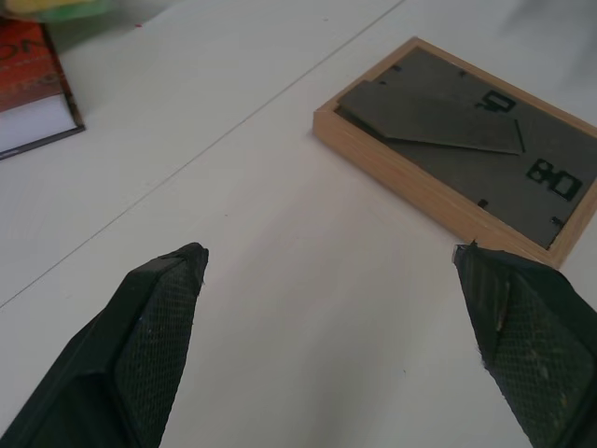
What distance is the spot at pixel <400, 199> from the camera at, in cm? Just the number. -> 23.9
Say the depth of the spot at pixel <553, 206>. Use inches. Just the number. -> 8.3
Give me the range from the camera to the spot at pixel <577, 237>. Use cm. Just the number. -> 20.3
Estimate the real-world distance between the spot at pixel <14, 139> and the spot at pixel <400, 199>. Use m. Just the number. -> 0.262
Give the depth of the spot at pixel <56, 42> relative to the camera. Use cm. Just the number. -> 31.1
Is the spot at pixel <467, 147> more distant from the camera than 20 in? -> No
